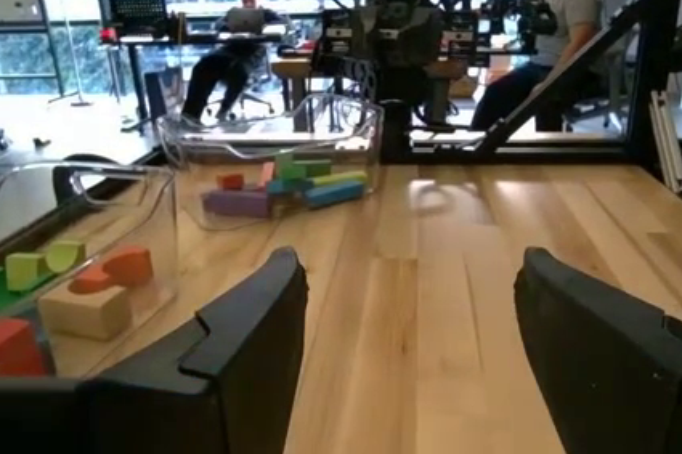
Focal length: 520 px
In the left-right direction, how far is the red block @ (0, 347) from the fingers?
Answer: left: 8.7 inches
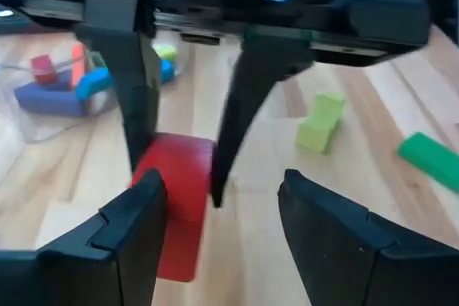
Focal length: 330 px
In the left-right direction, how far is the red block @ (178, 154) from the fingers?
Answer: left: 0.6 inches
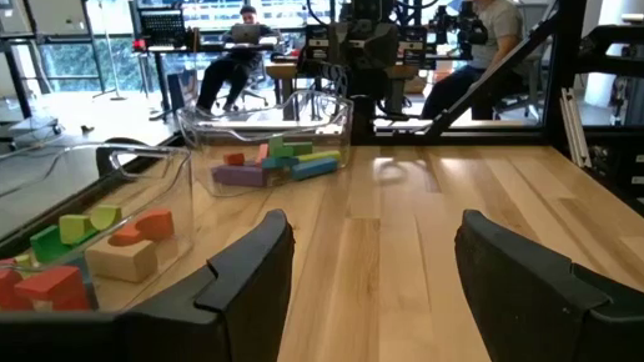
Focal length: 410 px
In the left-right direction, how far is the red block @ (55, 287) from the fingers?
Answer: left: 8.7 inches
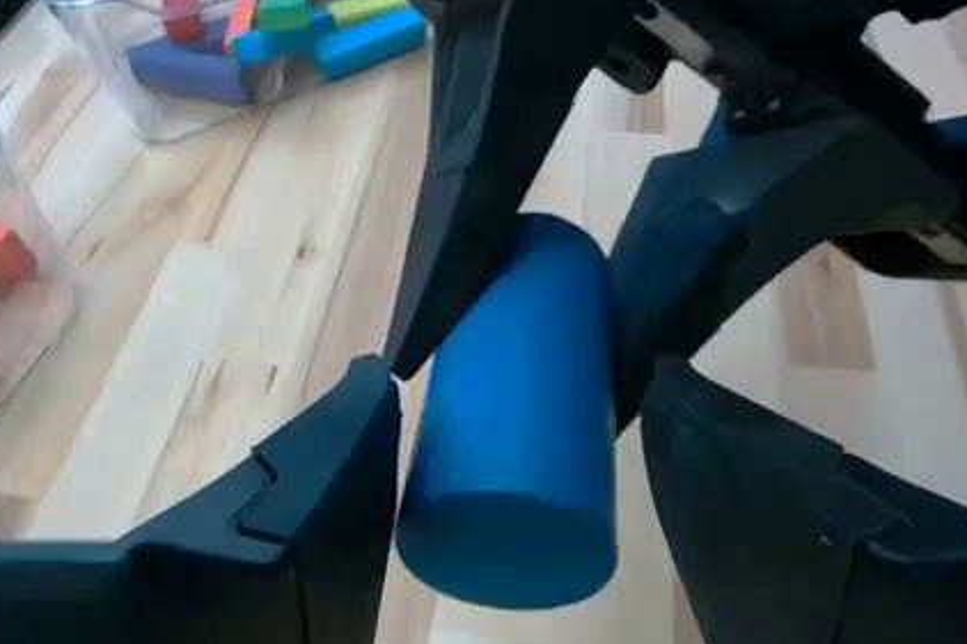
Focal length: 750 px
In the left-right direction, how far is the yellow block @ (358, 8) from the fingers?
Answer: left: 2.9 inches
